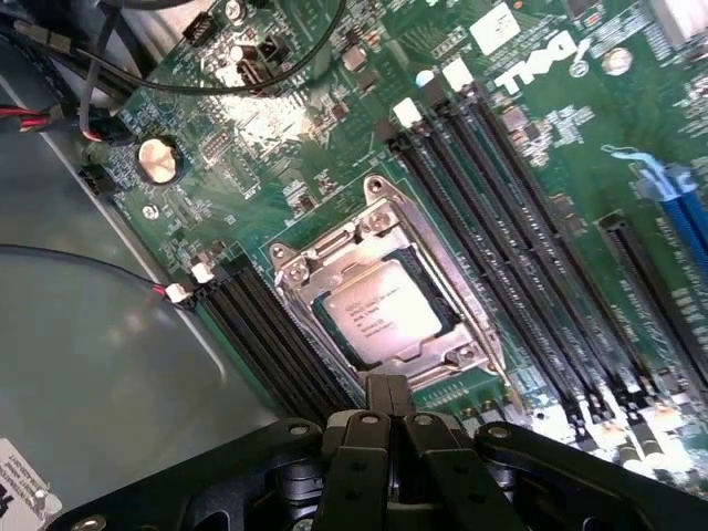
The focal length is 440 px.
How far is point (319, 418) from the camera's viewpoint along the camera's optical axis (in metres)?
0.229

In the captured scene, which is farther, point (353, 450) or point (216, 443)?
point (216, 443)

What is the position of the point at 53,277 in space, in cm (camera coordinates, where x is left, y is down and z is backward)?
(12.6, 0.3, -18.1)

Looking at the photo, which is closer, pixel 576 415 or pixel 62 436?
pixel 62 436

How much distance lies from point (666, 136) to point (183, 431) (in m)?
0.224

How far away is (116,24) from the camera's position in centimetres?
20.5

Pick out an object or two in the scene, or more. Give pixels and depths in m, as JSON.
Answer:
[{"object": "green motherboard", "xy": [531, 145], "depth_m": 0.160}, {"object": "cpu", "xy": [381, 314], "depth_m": 0.193}, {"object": "socket", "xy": [378, 290], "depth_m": 0.189}]

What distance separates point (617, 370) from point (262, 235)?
16.4 cm

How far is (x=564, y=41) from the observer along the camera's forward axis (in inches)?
5.77

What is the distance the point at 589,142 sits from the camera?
6.10 inches

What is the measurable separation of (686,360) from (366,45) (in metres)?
0.171

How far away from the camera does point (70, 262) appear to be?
0.190 meters

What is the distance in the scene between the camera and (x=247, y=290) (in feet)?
0.702

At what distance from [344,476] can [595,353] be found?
13.9 cm

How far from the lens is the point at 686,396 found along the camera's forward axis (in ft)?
0.573

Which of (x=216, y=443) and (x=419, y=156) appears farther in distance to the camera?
(x=216, y=443)

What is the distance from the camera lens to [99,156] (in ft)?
0.706

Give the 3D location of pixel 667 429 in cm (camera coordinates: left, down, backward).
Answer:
(-13.4, 6.8, -18.3)
